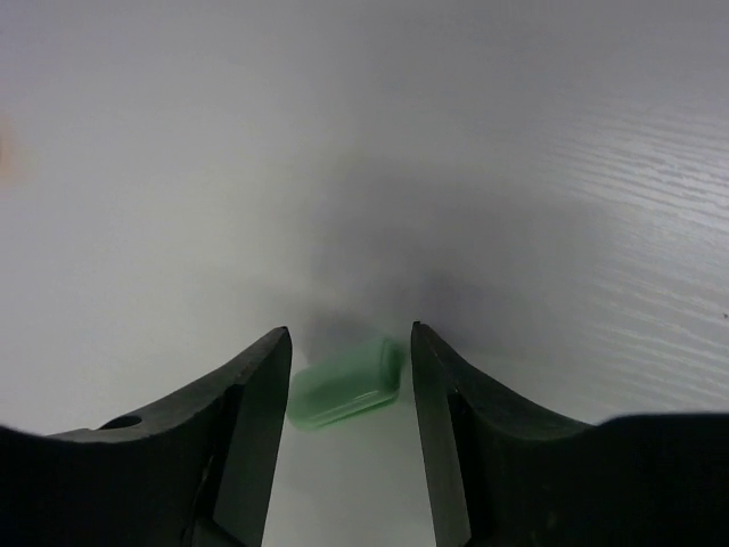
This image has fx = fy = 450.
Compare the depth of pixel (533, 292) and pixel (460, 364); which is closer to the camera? pixel (460, 364)
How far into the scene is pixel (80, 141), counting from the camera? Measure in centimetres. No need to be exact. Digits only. 20
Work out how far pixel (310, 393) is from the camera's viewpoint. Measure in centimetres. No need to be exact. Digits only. 14
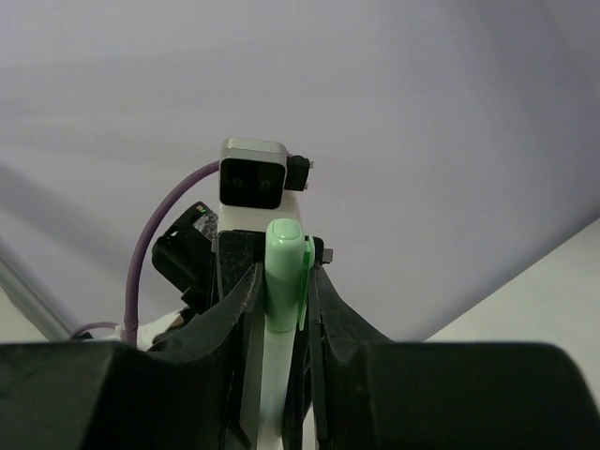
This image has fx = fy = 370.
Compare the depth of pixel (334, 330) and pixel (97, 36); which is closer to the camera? pixel (334, 330)
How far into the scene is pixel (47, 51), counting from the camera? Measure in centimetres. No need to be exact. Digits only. 60
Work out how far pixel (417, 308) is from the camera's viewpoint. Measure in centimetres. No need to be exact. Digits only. 72
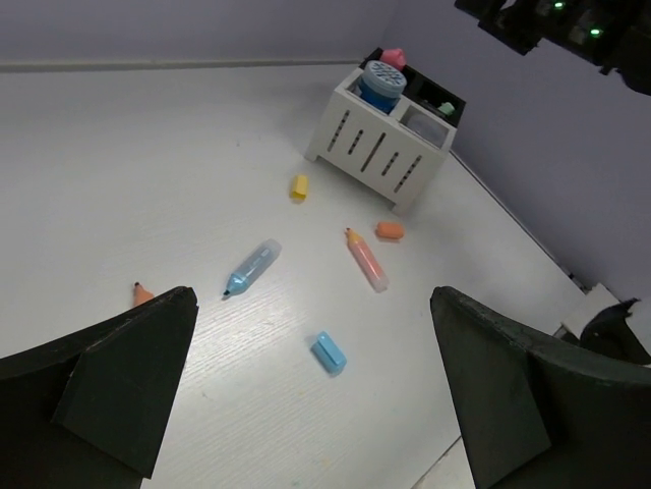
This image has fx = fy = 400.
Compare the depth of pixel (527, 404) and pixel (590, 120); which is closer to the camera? pixel (527, 404)
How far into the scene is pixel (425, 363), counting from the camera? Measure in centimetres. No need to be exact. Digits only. 51
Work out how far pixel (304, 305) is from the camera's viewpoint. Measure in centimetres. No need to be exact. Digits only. 49
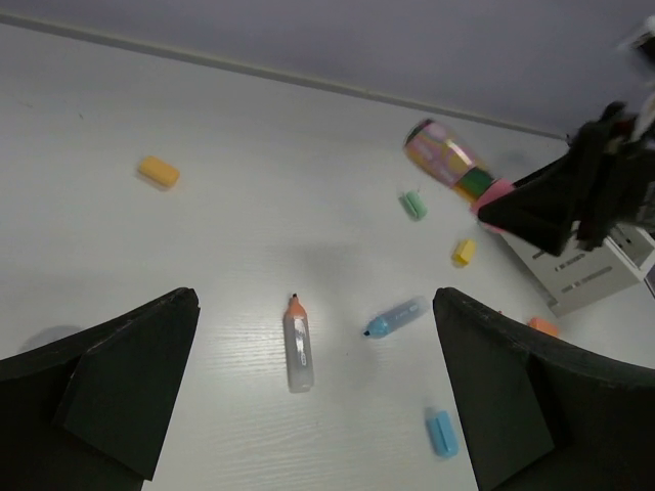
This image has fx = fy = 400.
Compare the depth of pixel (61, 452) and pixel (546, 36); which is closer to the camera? pixel (61, 452)
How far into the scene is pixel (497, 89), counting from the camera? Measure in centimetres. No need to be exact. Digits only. 77
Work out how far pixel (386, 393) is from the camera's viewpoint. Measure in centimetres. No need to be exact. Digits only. 43
